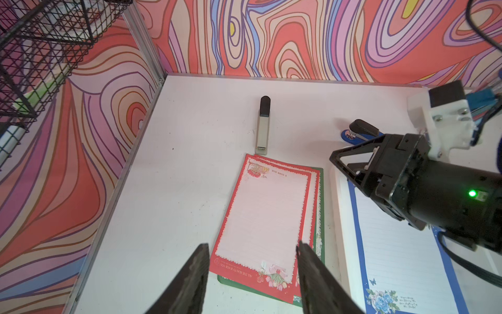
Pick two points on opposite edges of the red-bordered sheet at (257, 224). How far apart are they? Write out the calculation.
True size ~ 16.7 cm
Edge pixels: (225, 215), (300, 237)
Size in pixels = sqrt((300 - 225)**2 + (237 - 215)**2) = 78 px
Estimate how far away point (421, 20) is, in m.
0.490
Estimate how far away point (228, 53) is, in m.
0.576
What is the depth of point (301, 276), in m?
0.087
